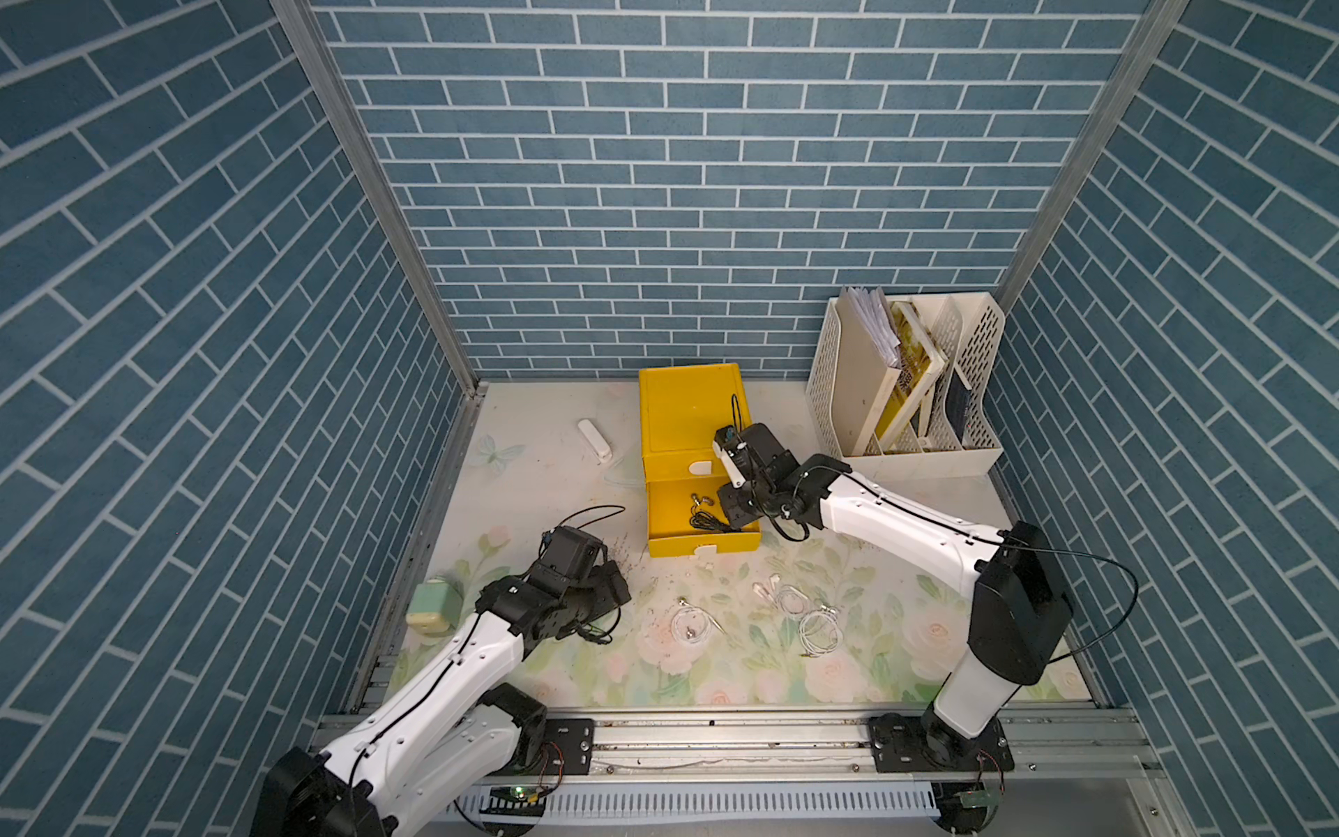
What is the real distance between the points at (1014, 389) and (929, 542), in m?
0.732
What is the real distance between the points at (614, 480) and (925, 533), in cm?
67.5
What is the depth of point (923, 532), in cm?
52.0
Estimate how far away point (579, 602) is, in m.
0.685
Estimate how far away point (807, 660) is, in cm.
83.3
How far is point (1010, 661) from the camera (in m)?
0.472
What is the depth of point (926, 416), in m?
1.068
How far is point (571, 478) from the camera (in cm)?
105.8
